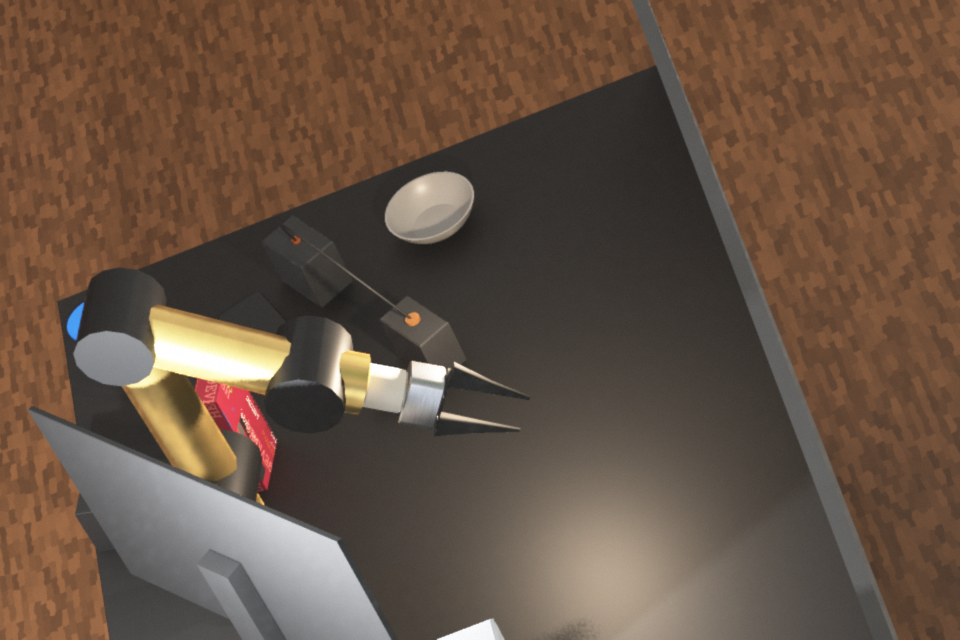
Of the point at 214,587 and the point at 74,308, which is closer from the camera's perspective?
the point at 214,587

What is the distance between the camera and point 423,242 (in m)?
4.919

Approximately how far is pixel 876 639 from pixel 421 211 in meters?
1.434

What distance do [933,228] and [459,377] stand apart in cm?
183.1

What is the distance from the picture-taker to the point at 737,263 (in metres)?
4.230

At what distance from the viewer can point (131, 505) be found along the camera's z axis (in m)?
4.343

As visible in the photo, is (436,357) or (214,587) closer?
(214,587)

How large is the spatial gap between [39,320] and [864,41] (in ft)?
5.374

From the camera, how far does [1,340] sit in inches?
257.11

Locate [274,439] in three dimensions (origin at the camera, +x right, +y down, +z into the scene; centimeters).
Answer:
(-28.5, 16.6, 477.3)

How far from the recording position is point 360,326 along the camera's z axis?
16.028 feet

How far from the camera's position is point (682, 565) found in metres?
4.385

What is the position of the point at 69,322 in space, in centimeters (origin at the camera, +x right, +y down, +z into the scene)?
(-60.7, 0.4, 509.1)

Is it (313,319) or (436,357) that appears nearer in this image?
(313,319)

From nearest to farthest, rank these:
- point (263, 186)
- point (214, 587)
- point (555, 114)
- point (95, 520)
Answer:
point (214, 587) → point (95, 520) → point (555, 114) → point (263, 186)

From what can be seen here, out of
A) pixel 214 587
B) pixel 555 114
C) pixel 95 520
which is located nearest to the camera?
pixel 214 587

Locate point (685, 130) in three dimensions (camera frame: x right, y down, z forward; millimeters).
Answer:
(264, -243, 4426)

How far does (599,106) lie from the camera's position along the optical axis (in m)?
5.039

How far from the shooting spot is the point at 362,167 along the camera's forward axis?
653.0 cm

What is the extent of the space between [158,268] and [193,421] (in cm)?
78.3

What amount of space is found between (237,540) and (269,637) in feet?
0.618

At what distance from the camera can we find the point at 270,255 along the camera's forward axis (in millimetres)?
4957

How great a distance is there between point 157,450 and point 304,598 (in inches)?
23.49
